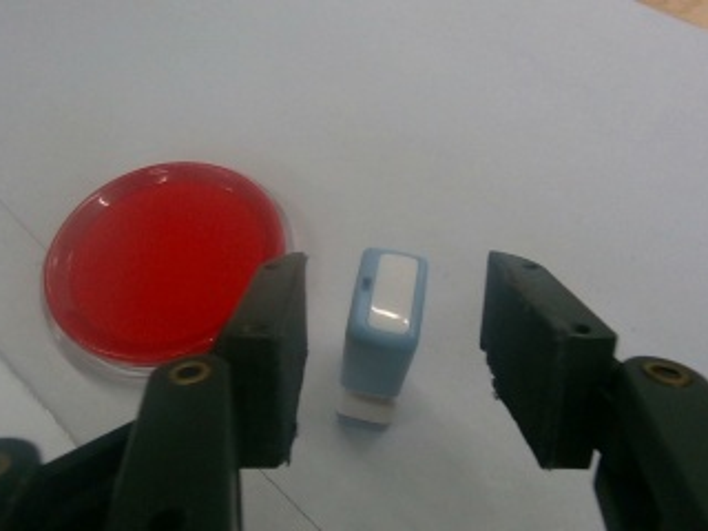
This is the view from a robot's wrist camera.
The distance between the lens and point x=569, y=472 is 14 centimeters.
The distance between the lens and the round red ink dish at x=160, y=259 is 16 centimeters.
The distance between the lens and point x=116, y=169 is 19 centimeters.
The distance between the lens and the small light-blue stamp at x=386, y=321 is 11 centimeters.
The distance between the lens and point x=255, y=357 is 7 centimeters.
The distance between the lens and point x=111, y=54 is 23 centimeters.
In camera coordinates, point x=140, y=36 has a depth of 23 centimeters.
